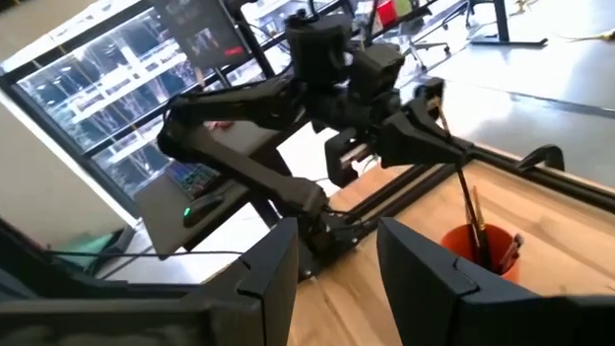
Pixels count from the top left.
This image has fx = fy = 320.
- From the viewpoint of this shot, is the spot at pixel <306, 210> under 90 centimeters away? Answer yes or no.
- yes
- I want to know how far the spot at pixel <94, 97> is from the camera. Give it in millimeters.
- approx. 3047 millimeters
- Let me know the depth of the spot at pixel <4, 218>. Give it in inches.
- approx. 112.8 inches
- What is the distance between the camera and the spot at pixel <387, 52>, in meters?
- approx. 0.326 meters
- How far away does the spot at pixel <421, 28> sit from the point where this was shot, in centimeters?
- approx. 324.2 centimeters
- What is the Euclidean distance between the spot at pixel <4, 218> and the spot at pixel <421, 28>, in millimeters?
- approx. 4326 millimeters
